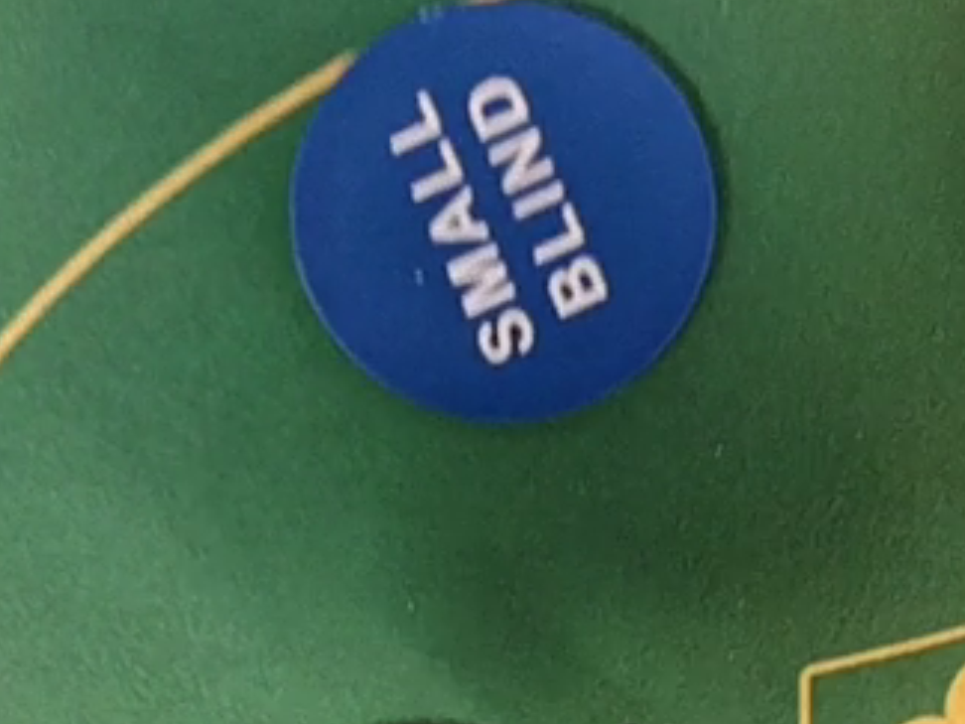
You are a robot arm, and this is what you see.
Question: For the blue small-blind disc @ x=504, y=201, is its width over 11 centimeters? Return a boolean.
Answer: False

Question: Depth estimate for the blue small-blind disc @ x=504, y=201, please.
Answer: Around 114 millimeters.

